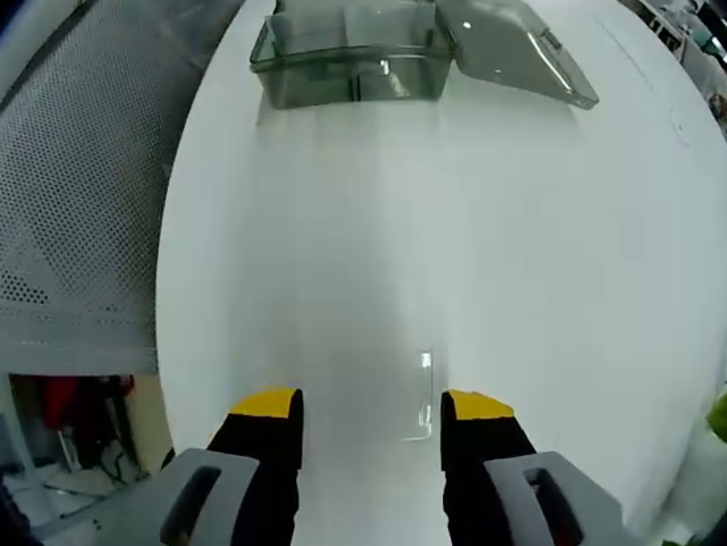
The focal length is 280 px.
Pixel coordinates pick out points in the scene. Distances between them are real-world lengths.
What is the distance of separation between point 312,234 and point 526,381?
0.138 metres

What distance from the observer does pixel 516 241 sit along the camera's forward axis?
13.6 cm

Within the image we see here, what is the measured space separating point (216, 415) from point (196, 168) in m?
0.155

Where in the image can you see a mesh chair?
(69, 169)

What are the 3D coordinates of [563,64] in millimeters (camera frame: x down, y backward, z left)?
(-166, -130, -158)

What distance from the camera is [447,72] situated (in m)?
0.124

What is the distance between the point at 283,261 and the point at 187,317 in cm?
6.9

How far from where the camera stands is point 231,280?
0.459ft

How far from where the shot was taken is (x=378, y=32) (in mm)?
169

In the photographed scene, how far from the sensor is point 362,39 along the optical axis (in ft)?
0.549

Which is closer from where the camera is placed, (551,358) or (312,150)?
(551,358)

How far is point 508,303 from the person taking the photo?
0.428 feet

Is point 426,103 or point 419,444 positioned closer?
point 419,444

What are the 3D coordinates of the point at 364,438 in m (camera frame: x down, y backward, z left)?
(0.083, -0.123, 0.000)

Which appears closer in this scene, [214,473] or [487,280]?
[214,473]

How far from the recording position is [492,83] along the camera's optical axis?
15.6cm

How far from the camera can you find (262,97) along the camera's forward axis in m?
0.161

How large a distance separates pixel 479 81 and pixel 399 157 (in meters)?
0.100
